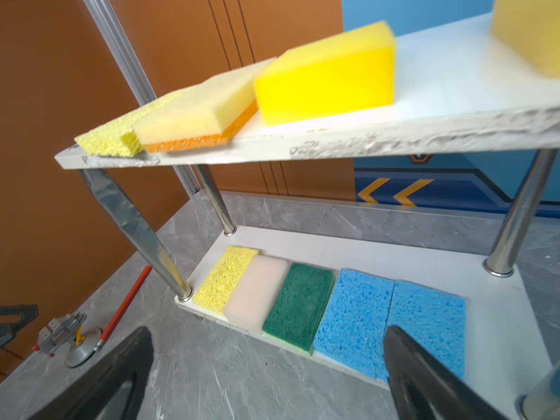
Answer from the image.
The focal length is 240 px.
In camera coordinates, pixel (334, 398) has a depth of 33.1 cm.
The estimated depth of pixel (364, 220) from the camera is 56.7 cm.
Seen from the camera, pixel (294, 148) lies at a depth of 13.4 cm.
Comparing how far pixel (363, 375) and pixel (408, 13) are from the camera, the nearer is pixel (363, 375).
